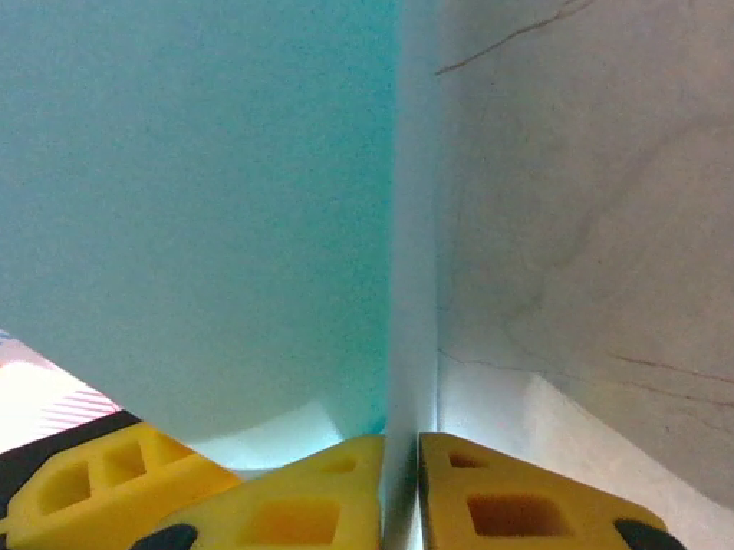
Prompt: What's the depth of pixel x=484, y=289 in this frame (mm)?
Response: Approx. 98 mm

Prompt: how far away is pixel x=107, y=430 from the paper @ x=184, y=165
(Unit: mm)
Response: Approx. 78 mm

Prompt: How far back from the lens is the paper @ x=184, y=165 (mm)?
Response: Approx. 87 mm

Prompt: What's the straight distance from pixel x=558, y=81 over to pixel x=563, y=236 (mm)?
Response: Approx. 22 mm

